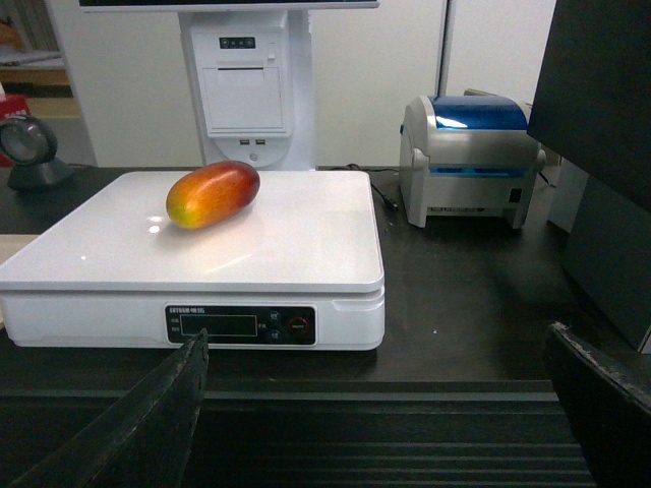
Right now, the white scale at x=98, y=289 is 13.3 inches from the gripper tips.
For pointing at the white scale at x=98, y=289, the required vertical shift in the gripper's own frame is down.
